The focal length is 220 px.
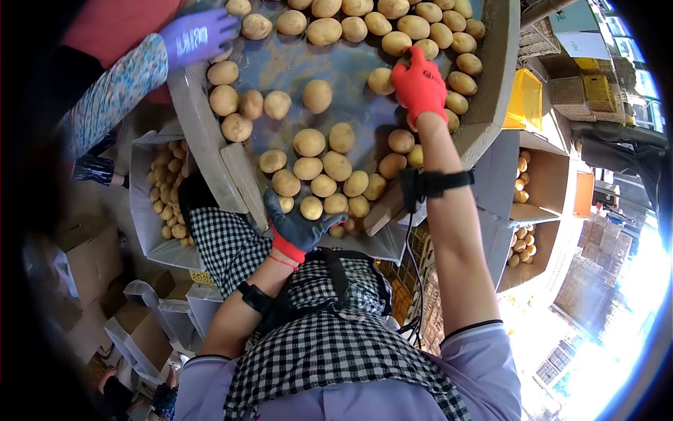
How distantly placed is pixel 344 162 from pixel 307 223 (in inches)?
5.49

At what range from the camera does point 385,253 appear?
2.150 ft

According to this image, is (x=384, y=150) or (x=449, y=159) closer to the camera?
(x=449, y=159)

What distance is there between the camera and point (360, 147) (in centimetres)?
42.8

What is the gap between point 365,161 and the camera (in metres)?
0.447

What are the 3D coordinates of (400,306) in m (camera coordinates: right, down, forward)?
(0.269, 0.530, 0.976)

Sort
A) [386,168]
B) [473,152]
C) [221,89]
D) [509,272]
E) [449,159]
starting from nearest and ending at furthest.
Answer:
[449,159], [221,89], [473,152], [386,168], [509,272]

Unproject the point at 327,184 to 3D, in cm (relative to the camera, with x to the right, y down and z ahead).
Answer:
(-3.9, -3.4, 41.9)

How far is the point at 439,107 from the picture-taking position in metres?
0.277

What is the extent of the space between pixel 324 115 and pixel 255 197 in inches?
7.83

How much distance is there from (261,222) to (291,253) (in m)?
0.077

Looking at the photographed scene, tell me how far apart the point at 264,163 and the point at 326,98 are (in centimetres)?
16.0

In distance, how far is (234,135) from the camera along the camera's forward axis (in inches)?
12.87

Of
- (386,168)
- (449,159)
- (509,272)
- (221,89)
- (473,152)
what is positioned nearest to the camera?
(449,159)

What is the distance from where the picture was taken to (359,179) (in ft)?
1.339

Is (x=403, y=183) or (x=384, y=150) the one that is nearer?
(x=403, y=183)

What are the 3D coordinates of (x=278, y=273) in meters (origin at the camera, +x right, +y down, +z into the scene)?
(-0.122, 0.127, 0.353)

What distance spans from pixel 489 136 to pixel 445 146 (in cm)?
16.3

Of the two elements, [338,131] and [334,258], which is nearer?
[338,131]

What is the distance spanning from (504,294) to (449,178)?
0.563 m

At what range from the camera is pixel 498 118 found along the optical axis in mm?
311

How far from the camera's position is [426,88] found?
0.265 m

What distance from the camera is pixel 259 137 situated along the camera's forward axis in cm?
38.0
